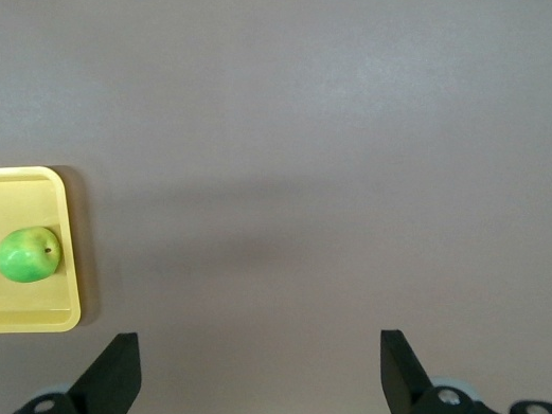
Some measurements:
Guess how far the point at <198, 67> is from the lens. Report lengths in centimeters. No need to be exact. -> Roughly 59 cm.
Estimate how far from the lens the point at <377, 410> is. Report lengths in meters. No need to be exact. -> Approximately 0.68 m.
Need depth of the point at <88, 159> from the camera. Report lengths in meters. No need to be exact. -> Maybe 0.64 m.
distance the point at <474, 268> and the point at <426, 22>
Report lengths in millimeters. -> 367 mm or so.
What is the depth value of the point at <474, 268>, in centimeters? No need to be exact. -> Its depth is about 62 cm.
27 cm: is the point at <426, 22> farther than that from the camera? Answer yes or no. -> Yes
